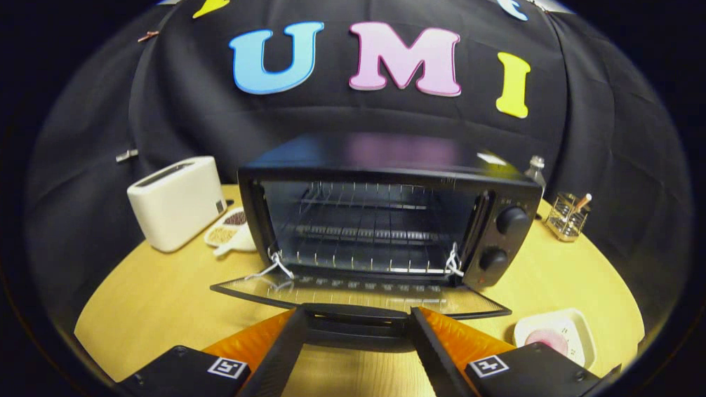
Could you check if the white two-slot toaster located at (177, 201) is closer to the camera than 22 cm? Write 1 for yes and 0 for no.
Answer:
0
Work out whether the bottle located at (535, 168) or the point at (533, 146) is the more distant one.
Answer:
the point at (533, 146)
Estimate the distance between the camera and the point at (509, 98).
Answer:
63.2 cm
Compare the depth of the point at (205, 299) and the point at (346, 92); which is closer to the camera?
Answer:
the point at (205, 299)
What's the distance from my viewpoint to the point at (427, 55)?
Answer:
58.0 cm
